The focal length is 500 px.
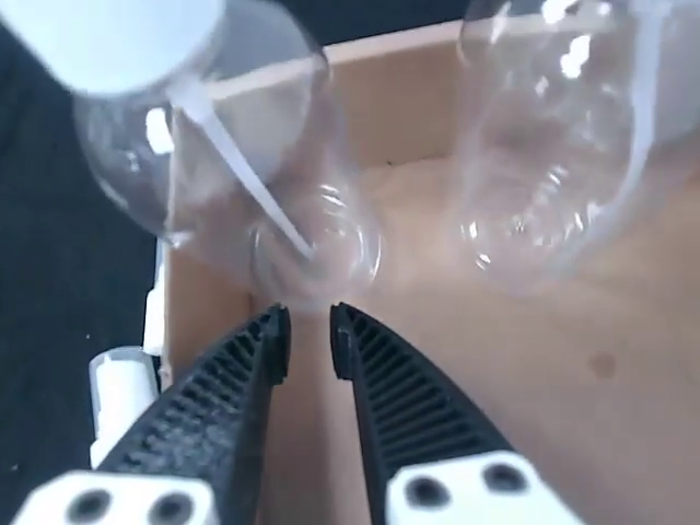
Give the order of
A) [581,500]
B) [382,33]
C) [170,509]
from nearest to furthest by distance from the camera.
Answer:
[170,509] < [581,500] < [382,33]

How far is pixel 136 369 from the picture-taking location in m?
0.149

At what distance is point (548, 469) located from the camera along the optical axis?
0.128m

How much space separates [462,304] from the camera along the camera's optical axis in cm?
14.4

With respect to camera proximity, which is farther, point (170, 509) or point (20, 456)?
point (20, 456)

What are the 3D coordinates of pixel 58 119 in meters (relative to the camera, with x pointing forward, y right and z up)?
(0.187, -0.107, 0.050)

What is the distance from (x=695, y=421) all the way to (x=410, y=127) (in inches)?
4.16

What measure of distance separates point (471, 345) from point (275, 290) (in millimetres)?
60

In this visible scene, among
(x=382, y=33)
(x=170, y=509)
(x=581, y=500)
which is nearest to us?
(x=170, y=509)

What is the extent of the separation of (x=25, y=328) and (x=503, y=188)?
0.529 ft

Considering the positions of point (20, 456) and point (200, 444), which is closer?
point (200, 444)

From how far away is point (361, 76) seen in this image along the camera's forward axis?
0.122 meters

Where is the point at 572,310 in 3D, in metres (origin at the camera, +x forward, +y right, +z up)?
(0.137, 0.063, -0.015)

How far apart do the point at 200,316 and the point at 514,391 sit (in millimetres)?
85

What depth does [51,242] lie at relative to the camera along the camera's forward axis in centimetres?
17.4

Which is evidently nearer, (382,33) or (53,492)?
(53,492)

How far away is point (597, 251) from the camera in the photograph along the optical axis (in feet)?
0.455

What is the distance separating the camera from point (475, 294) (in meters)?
0.143

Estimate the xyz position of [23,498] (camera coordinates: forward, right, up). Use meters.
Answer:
(0.154, -0.100, -0.076)

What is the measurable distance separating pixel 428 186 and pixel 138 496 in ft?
0.371

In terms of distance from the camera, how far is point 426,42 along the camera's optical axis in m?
0.113

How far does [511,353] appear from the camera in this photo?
0.451ft

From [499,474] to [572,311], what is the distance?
7.1 cm
